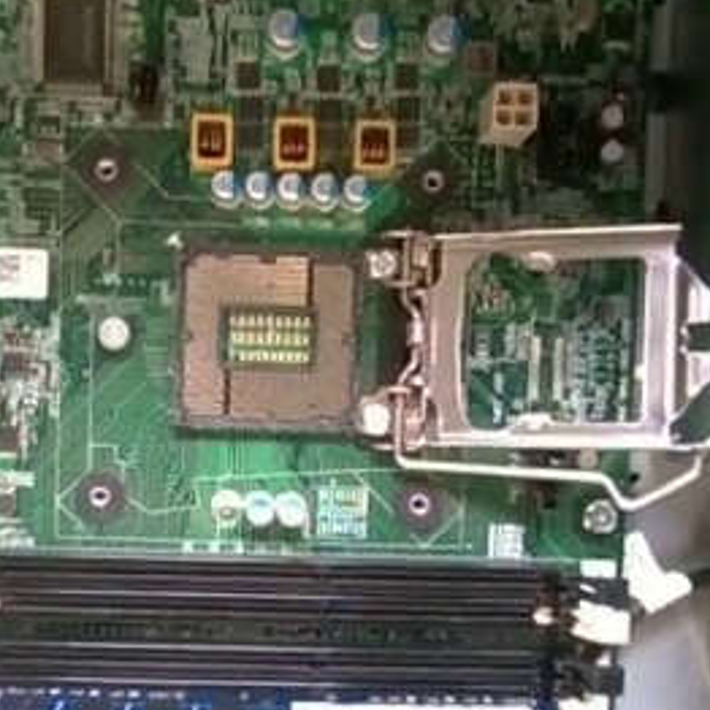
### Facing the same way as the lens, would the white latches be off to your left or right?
Right.

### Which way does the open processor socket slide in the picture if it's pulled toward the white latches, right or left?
Right.

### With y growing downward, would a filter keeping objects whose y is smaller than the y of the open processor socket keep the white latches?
No.

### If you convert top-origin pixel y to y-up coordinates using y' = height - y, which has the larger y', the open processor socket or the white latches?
The open processor socket.

